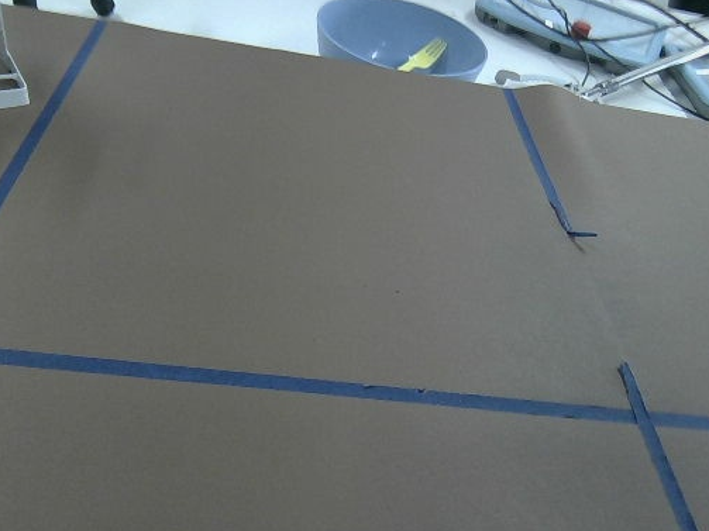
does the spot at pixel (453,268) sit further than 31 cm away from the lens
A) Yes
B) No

A

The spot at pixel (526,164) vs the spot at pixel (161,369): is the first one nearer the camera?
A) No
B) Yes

A

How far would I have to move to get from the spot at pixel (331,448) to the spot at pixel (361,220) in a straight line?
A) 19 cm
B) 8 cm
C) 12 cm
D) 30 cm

A

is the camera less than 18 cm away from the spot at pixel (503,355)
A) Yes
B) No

B

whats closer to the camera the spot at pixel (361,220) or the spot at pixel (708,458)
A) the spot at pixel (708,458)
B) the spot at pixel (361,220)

A

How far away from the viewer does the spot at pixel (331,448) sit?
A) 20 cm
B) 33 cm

B

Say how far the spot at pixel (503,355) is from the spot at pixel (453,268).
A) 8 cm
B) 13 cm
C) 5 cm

A

